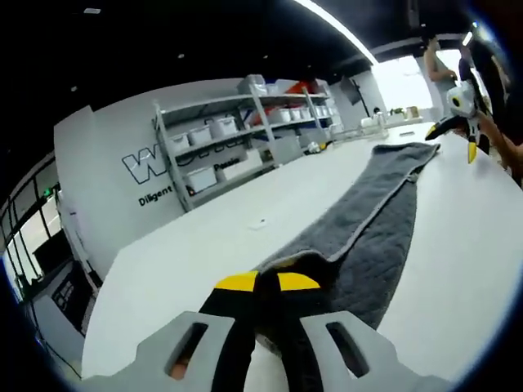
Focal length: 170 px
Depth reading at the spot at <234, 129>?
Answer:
Approximately 226.3cm.
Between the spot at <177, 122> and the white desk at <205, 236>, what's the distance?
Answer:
Approximately 245.6cm.
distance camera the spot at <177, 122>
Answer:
Approximately 221.2cm.
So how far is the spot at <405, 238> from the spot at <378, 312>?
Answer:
Approximately 10.3cm.
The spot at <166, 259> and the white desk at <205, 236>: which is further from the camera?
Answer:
The white desk at <205, 236>.
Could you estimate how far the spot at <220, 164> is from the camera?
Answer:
Approximately 275.9cm.
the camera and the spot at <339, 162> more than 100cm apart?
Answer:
No.
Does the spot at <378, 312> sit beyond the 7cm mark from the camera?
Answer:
Yes.
